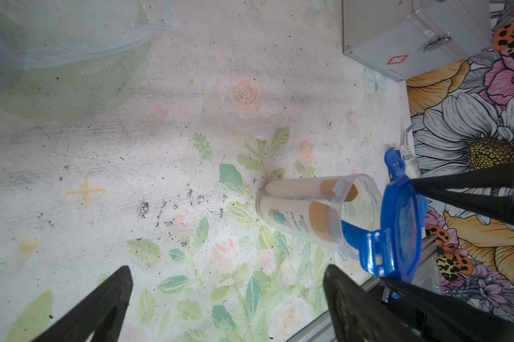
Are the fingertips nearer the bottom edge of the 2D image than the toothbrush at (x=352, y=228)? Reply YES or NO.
YES
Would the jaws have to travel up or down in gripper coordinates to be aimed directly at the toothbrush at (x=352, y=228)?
down
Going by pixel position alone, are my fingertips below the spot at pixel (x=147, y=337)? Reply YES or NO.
NO
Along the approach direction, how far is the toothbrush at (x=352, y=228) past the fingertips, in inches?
3.7
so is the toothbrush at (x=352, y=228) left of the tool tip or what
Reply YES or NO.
NO
